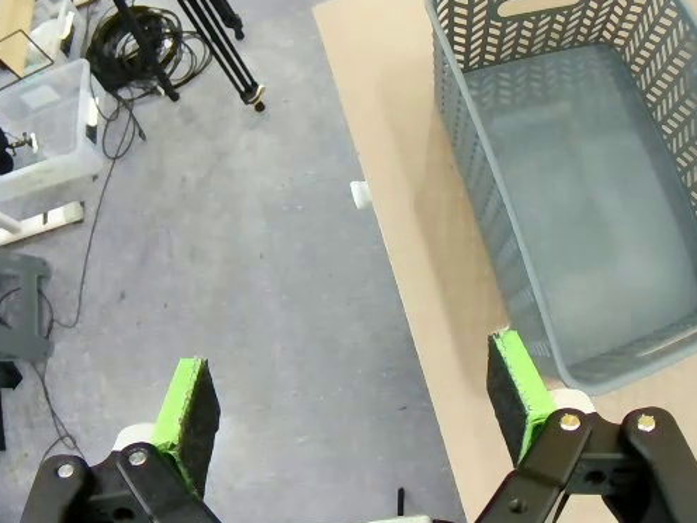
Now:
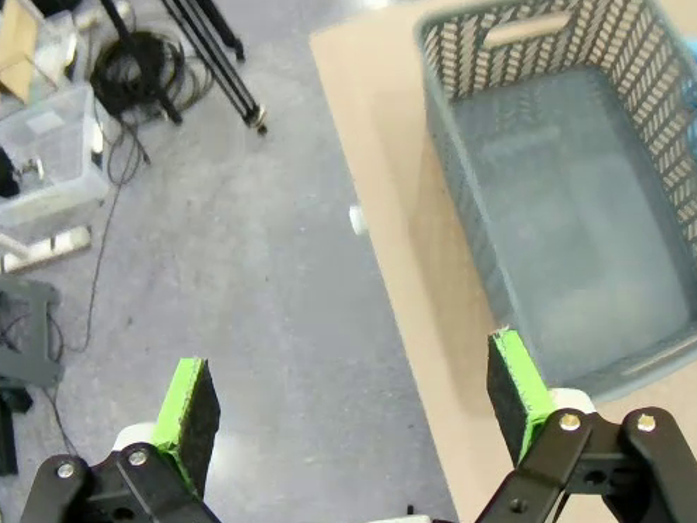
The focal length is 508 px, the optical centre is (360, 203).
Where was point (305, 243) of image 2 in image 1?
[301, 222]
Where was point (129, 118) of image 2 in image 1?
[126, 94]
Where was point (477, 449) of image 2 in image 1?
[482, 432]
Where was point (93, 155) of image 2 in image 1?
[88, 129]
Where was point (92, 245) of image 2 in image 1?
[84, 219]
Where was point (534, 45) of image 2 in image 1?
[547, 19]
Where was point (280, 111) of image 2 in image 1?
[278, 89]
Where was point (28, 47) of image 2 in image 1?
[25, 22]
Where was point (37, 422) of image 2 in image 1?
[25, 398]
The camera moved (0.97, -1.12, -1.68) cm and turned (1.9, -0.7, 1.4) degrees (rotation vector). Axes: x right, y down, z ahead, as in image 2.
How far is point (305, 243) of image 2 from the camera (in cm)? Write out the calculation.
In image 1: (301, 222)
Lens distortion: small
Without the rotation = (301, 222) rotated by (-1.9, 0.7, -1.4) degrees = (308, 240)
Shift in x = 308 − 305 = 3 px, too small to triangulate
Depth by eye ≈ 138.7 cm
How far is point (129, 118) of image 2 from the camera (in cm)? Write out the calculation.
In image 1: (126, 94)
Lens distortion: too large to triangulate
Depth by eye ≈ 161.7 cm
